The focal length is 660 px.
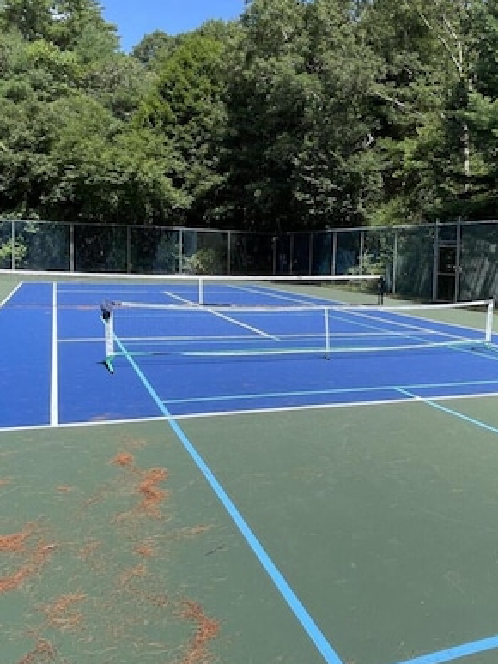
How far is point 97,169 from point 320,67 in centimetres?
1174

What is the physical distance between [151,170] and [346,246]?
10801 mm

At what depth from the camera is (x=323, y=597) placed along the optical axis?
3.30 meters

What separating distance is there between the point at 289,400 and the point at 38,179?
2924 cm

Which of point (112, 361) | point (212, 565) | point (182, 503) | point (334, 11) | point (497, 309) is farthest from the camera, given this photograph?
point (334, 11)

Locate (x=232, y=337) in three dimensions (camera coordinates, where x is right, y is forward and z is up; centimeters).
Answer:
(-27, 1270, -7)

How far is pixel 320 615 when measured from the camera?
10.3 feet

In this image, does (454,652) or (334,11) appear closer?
(454,652)

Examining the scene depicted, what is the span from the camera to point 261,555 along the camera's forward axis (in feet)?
12.3

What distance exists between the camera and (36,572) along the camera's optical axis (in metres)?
3.59

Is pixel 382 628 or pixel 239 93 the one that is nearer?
pixel 382 628

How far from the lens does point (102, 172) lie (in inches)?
1267

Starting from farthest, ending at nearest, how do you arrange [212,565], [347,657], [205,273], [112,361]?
[205,273], [112,361], [212,565], [347,657]

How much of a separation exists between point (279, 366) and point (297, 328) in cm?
506

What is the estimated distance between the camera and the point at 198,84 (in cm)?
3593

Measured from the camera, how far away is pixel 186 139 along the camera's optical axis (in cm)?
3545

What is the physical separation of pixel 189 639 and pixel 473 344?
10.3m

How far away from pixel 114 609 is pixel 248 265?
1313 inches

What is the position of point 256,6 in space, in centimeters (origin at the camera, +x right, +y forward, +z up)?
(44, 3029, 1539)

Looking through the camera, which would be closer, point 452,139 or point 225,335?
point 225,335

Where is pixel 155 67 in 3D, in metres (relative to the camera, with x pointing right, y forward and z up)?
(-7.50, 53.59, 21.76)

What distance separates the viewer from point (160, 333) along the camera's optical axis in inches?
511

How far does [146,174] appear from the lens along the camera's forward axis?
3261cm
